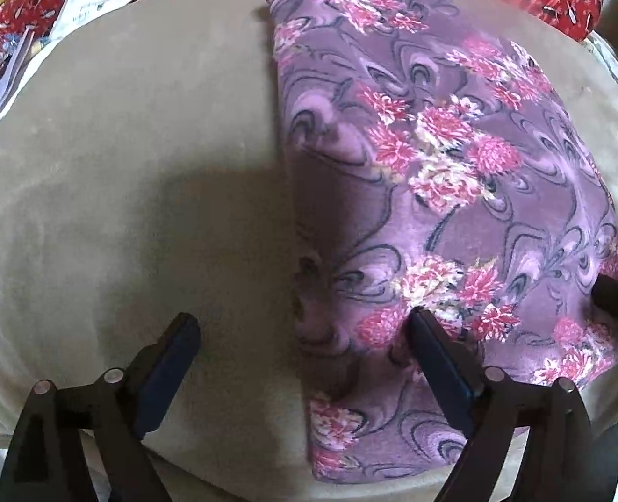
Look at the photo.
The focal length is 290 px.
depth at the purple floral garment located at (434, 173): 9.3 centimeters
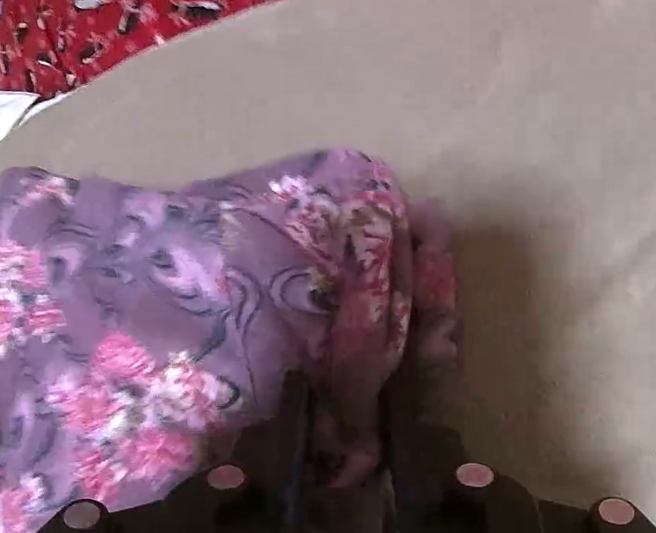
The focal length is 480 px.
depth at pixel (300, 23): 27.8 centimeters
